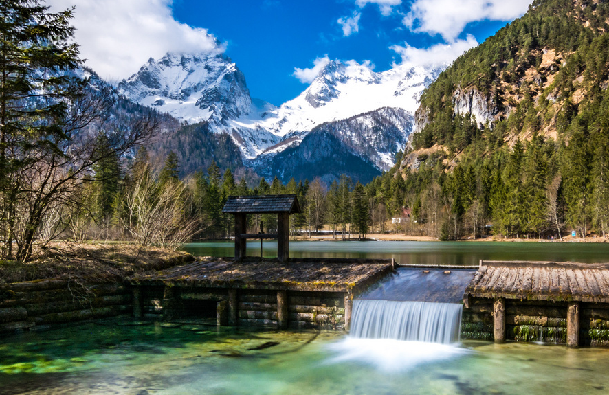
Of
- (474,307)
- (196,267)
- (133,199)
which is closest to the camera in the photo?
(474,307)

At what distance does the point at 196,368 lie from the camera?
9524 millimetres

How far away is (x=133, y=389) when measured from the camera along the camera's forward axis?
8176 millimetres

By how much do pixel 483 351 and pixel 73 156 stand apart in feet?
44.0

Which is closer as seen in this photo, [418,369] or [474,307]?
[418,369]

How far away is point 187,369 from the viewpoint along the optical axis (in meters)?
9.48

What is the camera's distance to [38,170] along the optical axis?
14731 millimetres

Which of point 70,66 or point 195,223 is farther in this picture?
point 195,223

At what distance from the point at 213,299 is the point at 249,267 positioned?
1.99 m

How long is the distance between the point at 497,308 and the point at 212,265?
33.4ft

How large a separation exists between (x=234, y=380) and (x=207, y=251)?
4352cm

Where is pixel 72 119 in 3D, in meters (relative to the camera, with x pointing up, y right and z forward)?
(2.36, -7.40, 14.75)

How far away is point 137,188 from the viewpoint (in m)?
22.1

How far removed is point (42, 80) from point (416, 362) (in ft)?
44.1

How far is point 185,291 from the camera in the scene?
14469mm

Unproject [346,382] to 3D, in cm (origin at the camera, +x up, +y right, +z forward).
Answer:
(-371, 83, 871)

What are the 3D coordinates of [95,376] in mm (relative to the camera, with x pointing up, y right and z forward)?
(-3680, -4253, 8898)

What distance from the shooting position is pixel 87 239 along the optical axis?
24876 mm

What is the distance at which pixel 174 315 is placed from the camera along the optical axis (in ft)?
49.1

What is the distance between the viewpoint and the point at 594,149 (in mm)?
76051

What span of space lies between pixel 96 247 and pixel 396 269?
41.0 ft

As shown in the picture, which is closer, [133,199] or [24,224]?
[24,224]

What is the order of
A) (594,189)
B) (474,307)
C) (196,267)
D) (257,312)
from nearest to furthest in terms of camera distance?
(474,307) → (257,312) → (196,267) → (594,189)
